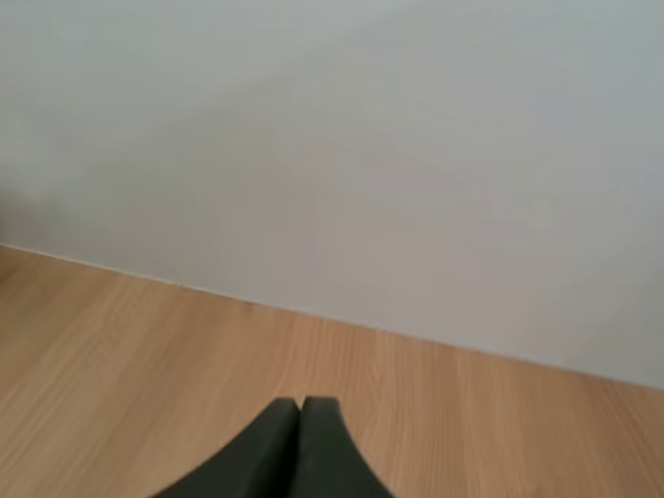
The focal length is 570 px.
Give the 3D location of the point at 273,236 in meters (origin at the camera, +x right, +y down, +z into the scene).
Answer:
(-0.055, -0.011, 0.539)

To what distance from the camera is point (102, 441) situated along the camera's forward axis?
401 millimetres

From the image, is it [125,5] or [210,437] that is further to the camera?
[125,5]

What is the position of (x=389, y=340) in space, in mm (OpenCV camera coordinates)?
(58, 91, 559)

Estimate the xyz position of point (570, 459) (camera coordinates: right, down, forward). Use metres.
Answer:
(0.201, 0.178, 0.457)

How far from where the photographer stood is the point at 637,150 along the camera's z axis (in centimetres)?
45.3

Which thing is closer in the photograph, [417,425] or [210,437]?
[210,437]

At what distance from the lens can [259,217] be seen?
1.743 feet

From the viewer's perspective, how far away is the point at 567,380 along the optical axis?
1.804 ft

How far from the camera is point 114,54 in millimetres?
478

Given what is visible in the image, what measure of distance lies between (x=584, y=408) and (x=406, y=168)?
0.283 meters

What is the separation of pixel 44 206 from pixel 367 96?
33.1 cm

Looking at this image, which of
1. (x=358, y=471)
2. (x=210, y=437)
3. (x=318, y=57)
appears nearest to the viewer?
(x=358, y=471)

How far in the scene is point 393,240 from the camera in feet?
1.713

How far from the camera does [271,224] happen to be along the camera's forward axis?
20.98 inches

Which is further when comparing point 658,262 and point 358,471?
point 658,262

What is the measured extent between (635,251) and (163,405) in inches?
16.74

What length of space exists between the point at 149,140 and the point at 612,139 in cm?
39.5

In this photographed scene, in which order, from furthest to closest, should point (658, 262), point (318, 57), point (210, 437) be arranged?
point (658, 262)
point (318, 57)
point (210, 437)

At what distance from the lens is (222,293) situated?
1.897 feet

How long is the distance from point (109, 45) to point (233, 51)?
104 mm

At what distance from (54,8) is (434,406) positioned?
0.454 metres

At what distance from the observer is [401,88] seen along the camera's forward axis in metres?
0.456
